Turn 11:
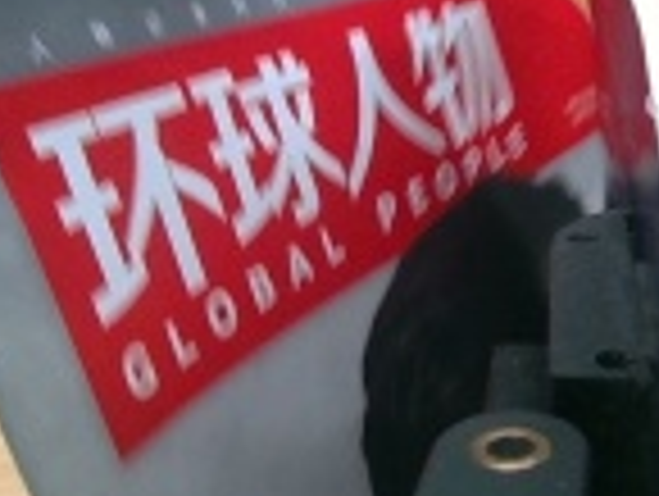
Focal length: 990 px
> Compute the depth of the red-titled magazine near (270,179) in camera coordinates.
0.169 m
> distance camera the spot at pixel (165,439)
0.146 m
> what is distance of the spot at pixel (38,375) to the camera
0.130 m
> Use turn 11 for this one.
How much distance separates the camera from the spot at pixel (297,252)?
0.172 m
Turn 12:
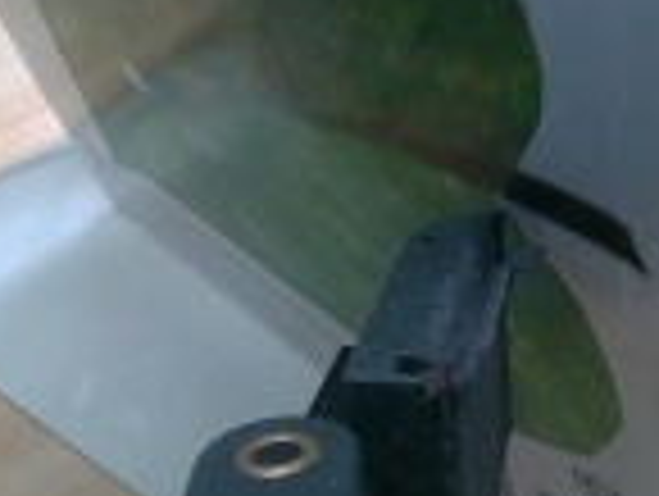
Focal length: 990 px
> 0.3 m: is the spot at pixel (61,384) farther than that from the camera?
nope
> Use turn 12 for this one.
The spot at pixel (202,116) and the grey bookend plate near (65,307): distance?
0.076 m
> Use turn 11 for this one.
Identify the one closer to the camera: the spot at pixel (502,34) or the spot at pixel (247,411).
the spot at pixel (247,411)
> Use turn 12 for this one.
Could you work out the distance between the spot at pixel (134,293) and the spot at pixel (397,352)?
0.160 m
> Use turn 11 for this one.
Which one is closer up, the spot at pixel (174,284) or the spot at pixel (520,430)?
the spot at pixel (520,430)
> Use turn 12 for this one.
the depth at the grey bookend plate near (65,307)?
0.229 m
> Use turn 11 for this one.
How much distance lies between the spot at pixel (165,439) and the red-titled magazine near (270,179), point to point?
0.046 m
